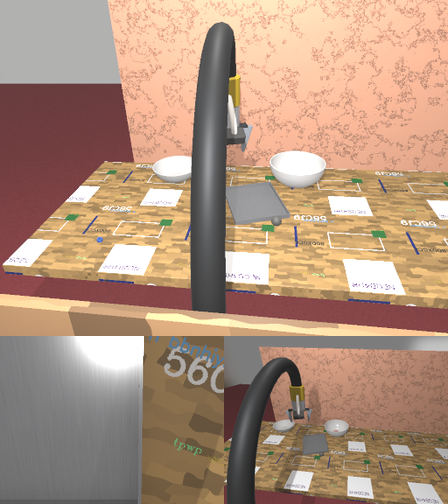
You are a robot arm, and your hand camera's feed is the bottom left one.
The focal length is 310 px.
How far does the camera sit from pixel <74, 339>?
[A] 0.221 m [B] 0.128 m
[A]
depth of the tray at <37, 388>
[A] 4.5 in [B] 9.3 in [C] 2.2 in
[B]
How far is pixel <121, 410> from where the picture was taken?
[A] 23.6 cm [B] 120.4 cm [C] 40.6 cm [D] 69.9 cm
[A]
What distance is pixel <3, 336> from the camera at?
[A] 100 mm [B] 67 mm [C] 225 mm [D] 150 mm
[C]
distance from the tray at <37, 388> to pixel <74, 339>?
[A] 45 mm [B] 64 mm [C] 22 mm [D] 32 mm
[A]
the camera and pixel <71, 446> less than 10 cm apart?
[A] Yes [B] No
[B]
